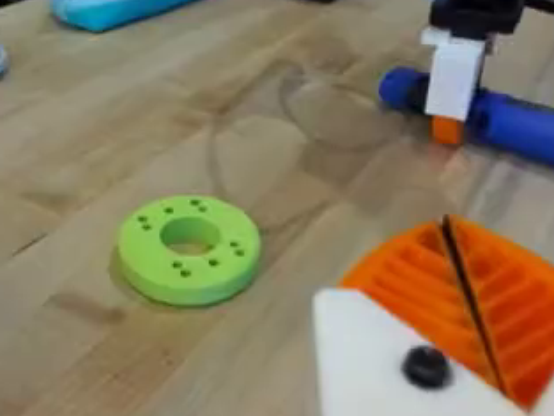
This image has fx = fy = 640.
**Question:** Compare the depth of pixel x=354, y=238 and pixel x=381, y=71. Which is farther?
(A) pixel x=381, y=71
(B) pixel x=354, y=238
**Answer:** A

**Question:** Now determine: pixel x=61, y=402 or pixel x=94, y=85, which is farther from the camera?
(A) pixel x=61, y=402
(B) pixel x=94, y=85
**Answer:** B

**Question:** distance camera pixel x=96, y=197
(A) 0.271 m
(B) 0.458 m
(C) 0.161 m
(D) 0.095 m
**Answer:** B

